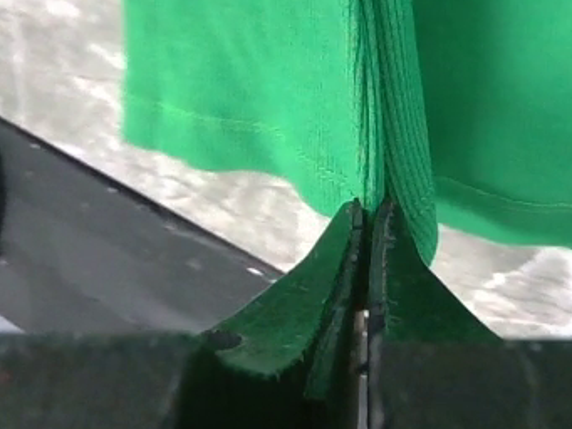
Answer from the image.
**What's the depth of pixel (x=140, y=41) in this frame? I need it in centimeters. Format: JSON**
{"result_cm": 22.3}

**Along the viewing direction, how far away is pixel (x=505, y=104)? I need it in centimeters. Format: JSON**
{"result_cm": 15.0}

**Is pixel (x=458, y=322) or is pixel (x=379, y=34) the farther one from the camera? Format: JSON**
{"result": "pixel (x=379, y=34)"}

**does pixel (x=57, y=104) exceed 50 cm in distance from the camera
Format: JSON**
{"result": false}

